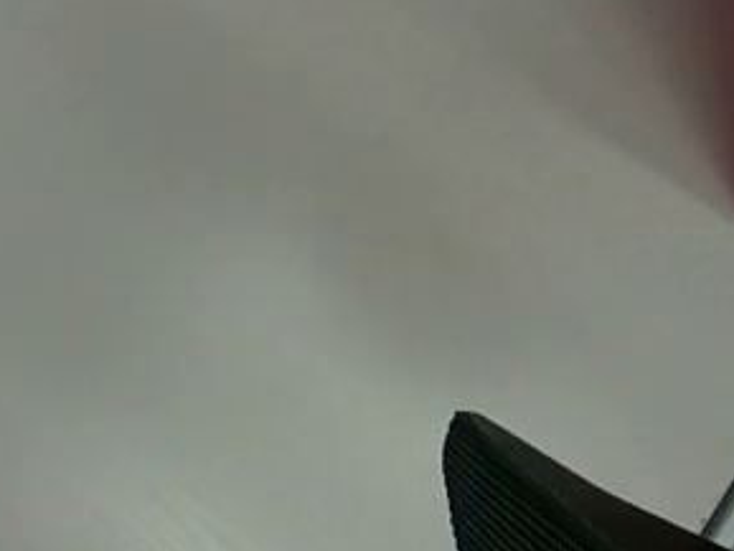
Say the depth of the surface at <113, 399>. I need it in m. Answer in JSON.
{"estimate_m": 0.416}
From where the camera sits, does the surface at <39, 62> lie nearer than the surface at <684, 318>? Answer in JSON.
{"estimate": true}
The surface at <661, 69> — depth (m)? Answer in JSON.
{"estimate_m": 0.555}
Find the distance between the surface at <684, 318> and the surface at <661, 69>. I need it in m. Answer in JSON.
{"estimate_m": 0.135}
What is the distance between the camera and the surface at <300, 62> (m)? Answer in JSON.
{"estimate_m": 0.488}
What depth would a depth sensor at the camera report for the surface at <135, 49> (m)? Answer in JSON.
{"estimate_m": 0.462}
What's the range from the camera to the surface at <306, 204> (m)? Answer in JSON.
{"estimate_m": 0.469}
